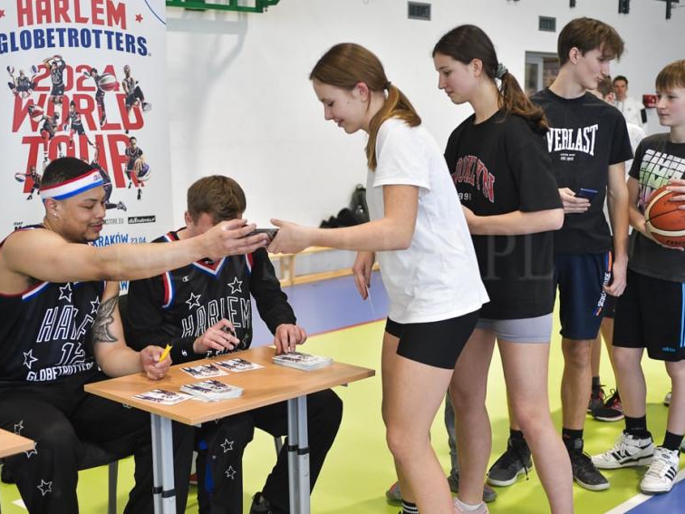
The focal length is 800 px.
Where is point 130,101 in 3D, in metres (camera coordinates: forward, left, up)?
(5.07, 1.34, 0.99)

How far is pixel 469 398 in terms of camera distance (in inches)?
112

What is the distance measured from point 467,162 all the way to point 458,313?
2.15 ft

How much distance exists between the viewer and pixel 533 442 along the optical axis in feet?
8.72

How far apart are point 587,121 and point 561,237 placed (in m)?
0.48

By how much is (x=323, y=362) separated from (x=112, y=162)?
114 inches

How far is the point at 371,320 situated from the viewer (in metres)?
6.52

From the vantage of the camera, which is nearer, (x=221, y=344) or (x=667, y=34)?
(x=221, y=344)

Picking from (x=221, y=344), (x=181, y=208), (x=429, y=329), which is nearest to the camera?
(x=429, y=329)

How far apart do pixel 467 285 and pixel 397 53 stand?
702cm

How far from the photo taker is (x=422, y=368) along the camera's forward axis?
90.2 inches

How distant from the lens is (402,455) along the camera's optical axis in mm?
2344

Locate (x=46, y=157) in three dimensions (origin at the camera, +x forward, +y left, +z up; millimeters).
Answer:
(4834, 1792, 604)

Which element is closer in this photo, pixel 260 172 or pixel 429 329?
pixel 429 329

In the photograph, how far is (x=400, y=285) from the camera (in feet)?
7.63

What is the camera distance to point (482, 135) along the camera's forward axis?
267 centimetres

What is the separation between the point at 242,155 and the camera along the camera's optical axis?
7.70 meters

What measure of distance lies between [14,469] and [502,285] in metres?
1.61

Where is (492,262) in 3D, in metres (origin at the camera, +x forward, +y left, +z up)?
(2.69, -0.50, -0.02)

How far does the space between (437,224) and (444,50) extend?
0.65 metres

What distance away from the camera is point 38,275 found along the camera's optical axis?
2.51 meters

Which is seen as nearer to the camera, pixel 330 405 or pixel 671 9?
pixel 330 405

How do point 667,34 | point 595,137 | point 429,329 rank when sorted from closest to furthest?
point 429,329 < point 595,137 < point 667,34
